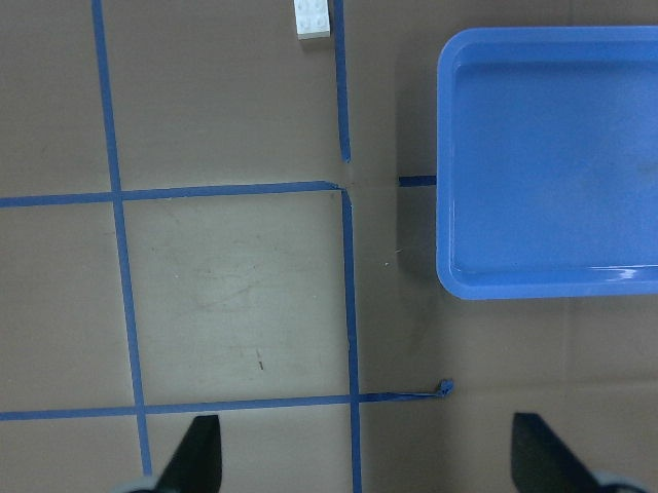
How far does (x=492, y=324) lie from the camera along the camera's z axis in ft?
1.73

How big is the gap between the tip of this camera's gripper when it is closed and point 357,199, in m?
0.36

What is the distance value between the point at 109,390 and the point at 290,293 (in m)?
0.23

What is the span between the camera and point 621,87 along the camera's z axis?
19.43 inches

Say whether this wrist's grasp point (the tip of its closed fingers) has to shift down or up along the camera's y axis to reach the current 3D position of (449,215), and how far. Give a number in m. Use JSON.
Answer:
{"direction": "up", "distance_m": 0.089}

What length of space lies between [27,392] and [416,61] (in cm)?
55.7

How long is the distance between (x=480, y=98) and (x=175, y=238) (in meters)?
0.35

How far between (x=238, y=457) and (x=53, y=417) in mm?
212

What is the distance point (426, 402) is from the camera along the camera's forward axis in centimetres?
53.9

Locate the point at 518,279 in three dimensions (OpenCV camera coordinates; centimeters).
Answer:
(19.6, 3.6, 50.2)

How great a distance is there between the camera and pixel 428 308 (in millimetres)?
524

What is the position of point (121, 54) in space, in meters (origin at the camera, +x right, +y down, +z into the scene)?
(-0.215, -0.194, 0.482)

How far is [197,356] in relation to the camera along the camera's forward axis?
52.7cm

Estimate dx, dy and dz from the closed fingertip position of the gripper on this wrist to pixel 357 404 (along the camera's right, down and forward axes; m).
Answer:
(0.015, 0.121, 0.377)

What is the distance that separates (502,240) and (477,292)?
0.07 meters

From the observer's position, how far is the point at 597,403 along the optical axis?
54.3 cm

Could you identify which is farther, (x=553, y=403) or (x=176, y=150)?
(x=553, y=403)

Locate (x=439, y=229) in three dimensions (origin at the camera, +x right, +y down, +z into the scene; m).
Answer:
(0.106, -0.016, 0.474)

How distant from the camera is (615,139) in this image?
19.71 inches

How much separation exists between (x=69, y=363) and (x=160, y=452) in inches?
5.66

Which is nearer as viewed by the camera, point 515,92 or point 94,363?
point 515,92

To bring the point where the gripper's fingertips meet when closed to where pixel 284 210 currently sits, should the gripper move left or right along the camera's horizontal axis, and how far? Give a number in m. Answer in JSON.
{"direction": "left", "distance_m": 0.064}

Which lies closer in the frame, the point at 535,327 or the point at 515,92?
the point at 515,92

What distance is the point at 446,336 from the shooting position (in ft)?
1.73

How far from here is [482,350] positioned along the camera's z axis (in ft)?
1.75
